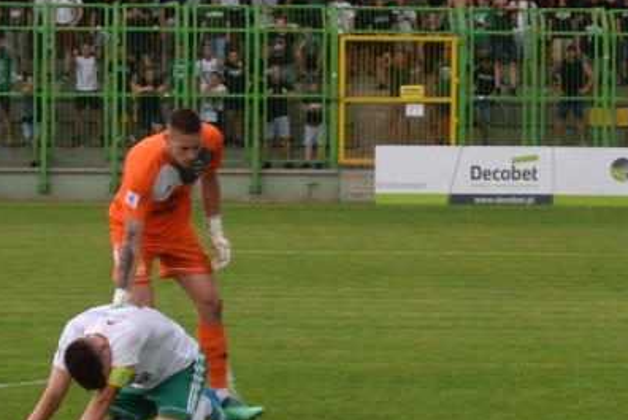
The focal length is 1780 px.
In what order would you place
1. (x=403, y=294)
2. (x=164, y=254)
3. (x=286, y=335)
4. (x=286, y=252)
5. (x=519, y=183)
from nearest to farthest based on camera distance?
(x=164, y=254) < (x=286, y=335) < (x=403, y=294) < (x=286, y=252) < (x=519, y=183)

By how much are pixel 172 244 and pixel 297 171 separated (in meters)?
22.5

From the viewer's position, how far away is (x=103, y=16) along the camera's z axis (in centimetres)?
3422

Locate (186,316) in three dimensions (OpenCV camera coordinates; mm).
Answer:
(-1159, 965, 16149)

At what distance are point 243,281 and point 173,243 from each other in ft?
27.5

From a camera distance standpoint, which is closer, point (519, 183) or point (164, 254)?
point (164, 254)

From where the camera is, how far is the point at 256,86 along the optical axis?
3341 centimetres

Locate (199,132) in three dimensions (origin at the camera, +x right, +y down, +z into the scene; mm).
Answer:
(-667, -451, 10308)

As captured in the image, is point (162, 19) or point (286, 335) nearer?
point (286, 335)

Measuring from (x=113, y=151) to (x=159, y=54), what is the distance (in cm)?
239

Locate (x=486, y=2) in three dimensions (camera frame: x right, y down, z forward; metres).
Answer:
(3.50, -4.23, 36.21)

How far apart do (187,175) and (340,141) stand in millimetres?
23394

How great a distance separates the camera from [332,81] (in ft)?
112

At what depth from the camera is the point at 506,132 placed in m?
34.5

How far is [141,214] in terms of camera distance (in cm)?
1037

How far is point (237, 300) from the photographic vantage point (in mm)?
17749

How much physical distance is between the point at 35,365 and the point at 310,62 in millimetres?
21552

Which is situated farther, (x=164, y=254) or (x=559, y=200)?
(x=559, y=200)

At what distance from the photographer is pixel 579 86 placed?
34.5 metres

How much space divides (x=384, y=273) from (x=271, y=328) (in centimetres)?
531

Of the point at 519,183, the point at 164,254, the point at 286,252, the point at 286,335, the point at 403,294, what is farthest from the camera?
the point at 519,183

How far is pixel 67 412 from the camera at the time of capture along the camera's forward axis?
36.1 feet

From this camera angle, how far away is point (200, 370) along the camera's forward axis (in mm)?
10015
